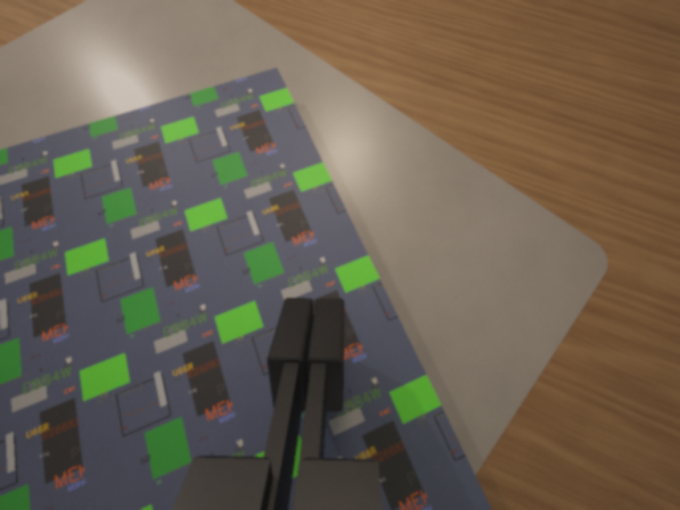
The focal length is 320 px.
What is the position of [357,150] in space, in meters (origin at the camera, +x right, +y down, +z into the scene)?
(0.009, -0.055, 0.168)

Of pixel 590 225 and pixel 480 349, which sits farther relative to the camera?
pixel 590 225

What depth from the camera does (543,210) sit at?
155 mm

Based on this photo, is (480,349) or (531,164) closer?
(480,349)

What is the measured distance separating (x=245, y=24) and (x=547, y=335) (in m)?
0.24

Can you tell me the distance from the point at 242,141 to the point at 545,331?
0.16 m

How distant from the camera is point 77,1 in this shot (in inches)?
8.29

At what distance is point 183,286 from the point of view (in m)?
0.13

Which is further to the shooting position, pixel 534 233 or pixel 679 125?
pixel 679 125

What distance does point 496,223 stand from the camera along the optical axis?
153mm

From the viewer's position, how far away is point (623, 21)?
204mm

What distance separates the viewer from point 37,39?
7.78 inches

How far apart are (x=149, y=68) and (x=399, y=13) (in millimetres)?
159

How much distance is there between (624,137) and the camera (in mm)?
172

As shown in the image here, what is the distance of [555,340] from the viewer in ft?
0.44

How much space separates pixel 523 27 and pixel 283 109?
6.58 inches

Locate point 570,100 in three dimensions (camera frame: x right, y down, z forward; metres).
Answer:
(0.131, -0.088, 0.181)
